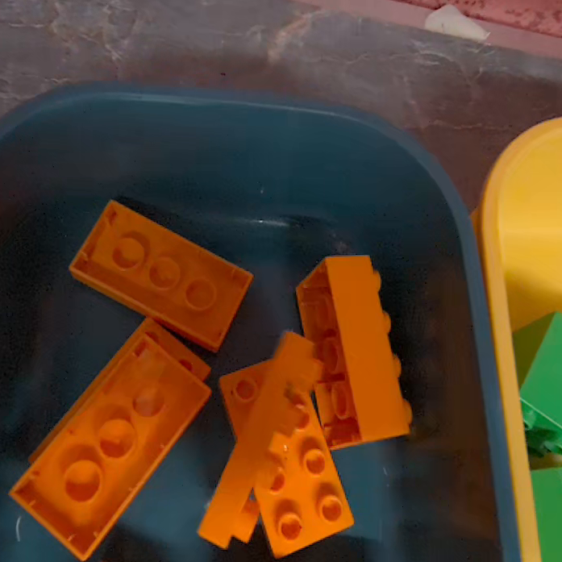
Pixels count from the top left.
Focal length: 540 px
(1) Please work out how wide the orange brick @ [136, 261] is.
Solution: Around 3.2 cm, I'd say.
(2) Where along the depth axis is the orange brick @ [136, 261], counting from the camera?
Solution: Estimated at 21.4 cm.
